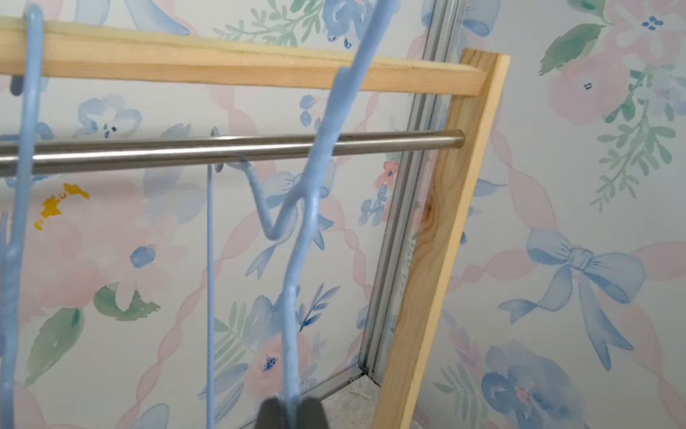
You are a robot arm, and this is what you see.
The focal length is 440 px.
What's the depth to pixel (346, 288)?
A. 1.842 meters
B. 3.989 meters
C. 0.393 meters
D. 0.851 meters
D
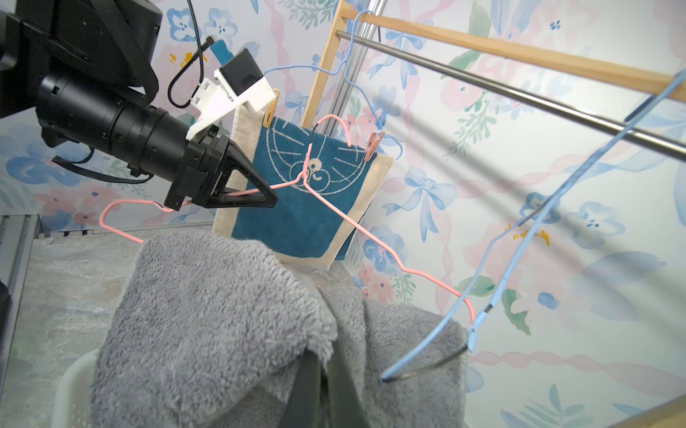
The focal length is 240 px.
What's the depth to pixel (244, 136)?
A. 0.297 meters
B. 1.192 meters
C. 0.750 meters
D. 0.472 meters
D
